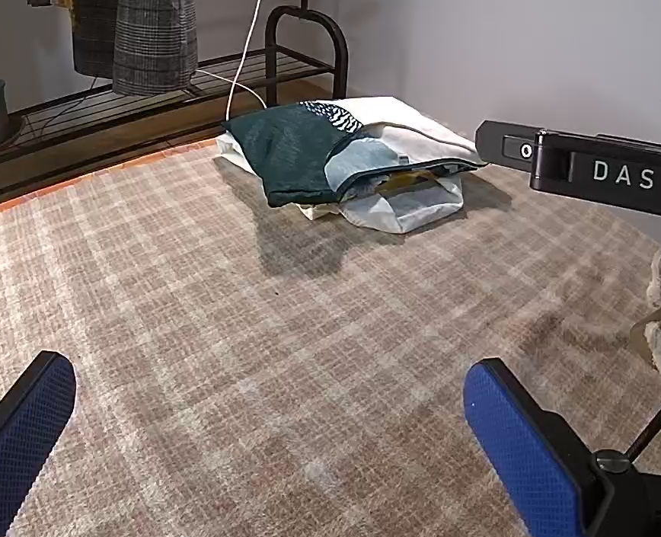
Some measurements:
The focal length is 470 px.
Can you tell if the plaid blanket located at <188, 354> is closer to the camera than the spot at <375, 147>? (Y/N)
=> Y
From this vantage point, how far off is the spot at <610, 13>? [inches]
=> Roughly 32.6 in.
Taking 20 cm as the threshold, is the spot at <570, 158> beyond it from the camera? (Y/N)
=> N
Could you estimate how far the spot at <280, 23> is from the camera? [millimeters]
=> It's about 1521 mm away.
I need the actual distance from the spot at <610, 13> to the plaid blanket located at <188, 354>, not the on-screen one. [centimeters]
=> Around 111.8 cm.
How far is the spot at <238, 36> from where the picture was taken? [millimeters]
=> That's 1528 mm.
